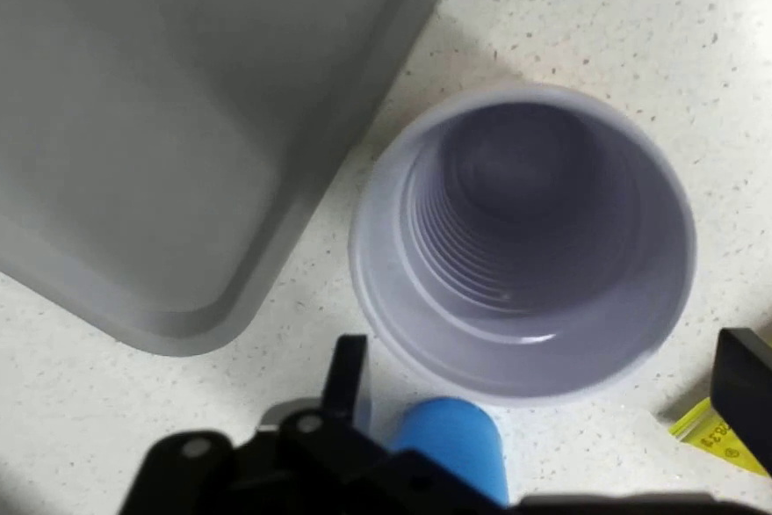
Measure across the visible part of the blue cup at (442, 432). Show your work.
Actual span ≈ 5.7 cm
Edges: (404, 413), (503, 463)
Apparent span = sqrt((503 - 404)^2 + (463 - 413)^2) = 111 px
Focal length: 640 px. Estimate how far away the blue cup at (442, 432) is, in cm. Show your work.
Depth = focal length * actual span / apparent span = 640 * 5.7 / 111 = 32.9 cm
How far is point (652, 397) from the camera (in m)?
0.326
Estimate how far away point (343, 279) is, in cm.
32.6
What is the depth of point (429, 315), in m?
0.205
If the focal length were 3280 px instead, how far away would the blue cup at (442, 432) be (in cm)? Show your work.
Depth = focal length * actual span / apparent span = 3280 * 5.7 / 111 = 168.4 cm
